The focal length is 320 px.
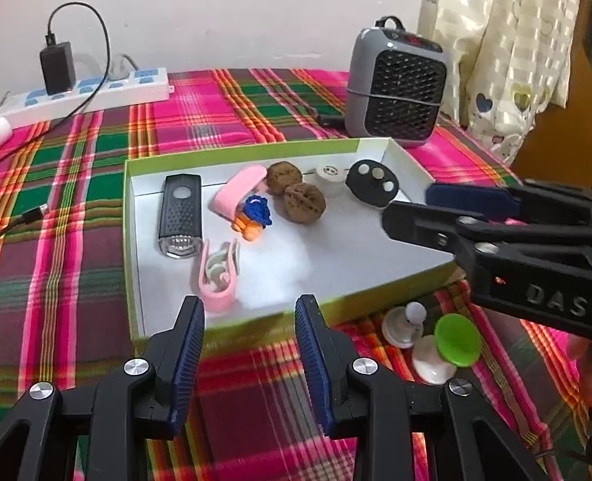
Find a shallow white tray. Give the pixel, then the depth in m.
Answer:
(354, 253), 0.229 m

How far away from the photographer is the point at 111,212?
21.5 cm

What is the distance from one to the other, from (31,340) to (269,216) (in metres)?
0.177

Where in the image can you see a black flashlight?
(180, 213)

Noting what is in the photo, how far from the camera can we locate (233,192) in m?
0.219

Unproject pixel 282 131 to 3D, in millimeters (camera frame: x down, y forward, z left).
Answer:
(-116, 334, 12)

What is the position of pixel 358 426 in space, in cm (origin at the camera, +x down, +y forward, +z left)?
(4.5, 6.9, -1.6)

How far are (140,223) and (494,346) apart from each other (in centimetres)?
27.0

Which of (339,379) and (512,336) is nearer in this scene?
(339,379)

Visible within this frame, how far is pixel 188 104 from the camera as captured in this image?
36.0cm

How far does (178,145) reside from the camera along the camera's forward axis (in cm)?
28.9

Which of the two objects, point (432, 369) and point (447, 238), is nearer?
point (447, 238)

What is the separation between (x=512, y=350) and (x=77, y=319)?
29.3 cm

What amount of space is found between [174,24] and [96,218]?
1.361ft

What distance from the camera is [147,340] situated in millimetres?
126

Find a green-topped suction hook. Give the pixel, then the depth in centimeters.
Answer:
(457,340), 15.9 centimeters

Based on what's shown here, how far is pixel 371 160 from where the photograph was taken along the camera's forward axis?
27.5cm

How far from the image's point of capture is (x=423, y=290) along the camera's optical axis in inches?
7.96

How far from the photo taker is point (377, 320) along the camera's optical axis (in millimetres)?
193

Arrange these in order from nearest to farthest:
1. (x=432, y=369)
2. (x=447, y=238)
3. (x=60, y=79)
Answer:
(x=447, y=238)
(x=432, y=369)
(x=60, y=79)
